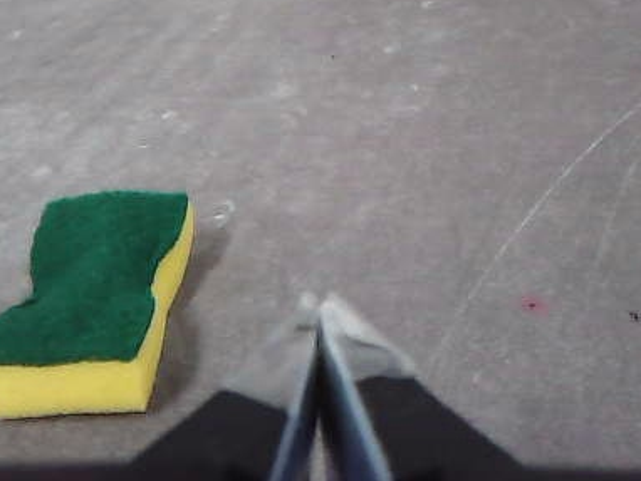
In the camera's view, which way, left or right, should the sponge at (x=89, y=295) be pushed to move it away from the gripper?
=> left
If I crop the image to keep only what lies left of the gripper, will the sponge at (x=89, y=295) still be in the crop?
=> yes
